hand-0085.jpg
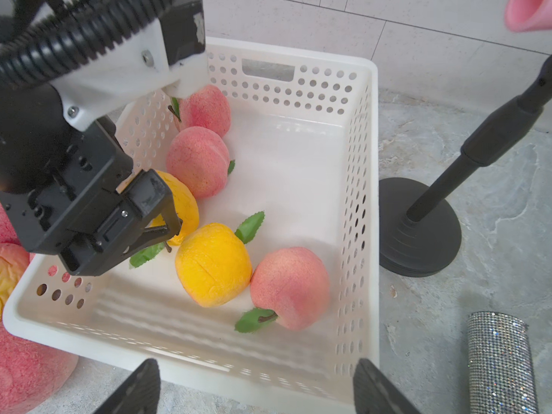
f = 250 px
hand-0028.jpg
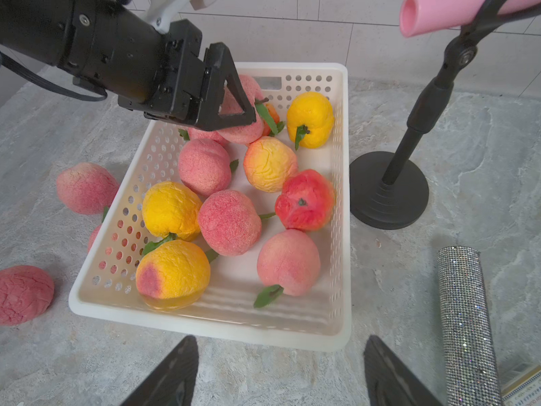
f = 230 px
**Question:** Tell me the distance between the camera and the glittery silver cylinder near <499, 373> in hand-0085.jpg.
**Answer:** approximately 210 mm

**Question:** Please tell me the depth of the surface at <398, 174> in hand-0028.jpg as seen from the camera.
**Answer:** approximately 285 mm

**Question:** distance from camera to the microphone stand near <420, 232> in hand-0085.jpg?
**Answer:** approximately 285 mm

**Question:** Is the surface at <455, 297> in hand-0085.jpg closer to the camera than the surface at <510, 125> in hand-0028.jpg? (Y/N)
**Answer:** Y

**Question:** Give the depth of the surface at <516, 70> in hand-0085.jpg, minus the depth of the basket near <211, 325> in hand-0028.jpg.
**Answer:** 198 mm

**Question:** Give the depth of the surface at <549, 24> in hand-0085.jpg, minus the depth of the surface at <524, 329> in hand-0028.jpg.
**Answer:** -99 mm

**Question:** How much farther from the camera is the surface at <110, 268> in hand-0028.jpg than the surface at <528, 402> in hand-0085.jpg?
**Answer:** 53 mm

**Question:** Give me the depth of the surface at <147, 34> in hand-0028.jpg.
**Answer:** approximately 179 mm

